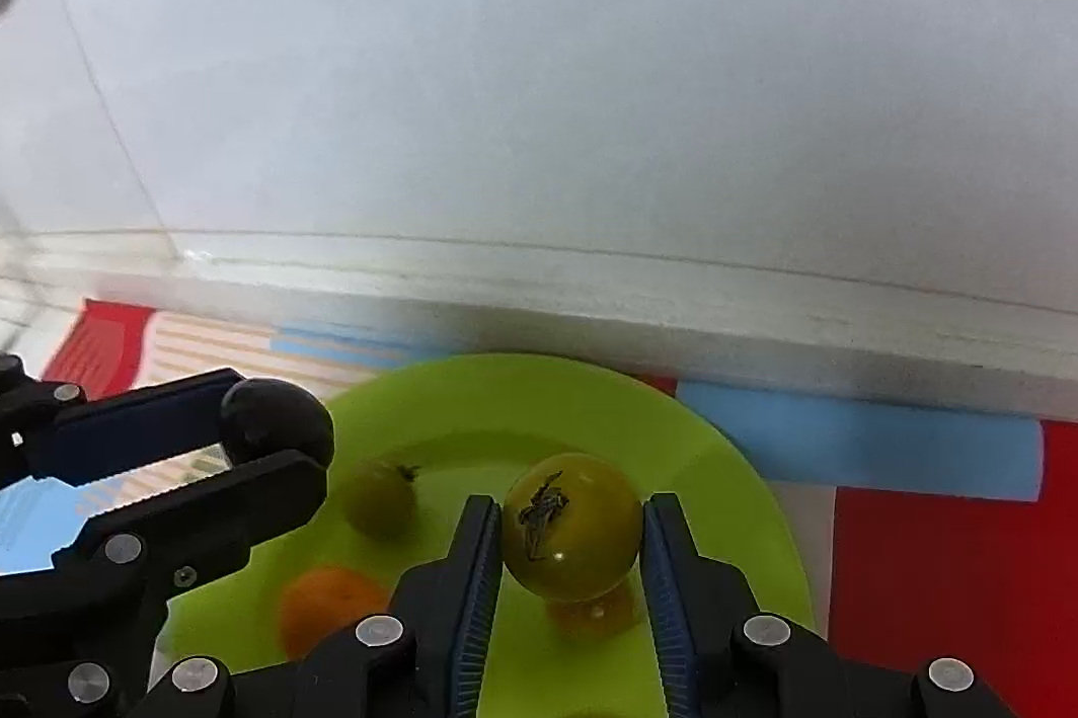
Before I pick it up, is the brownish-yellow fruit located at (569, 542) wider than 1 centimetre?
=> Yep
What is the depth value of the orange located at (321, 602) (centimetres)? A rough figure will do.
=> 16
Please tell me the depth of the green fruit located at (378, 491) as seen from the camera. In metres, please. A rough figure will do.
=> 0.21
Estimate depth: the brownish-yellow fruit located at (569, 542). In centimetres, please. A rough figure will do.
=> 11
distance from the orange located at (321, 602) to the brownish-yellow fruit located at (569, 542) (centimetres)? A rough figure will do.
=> 10
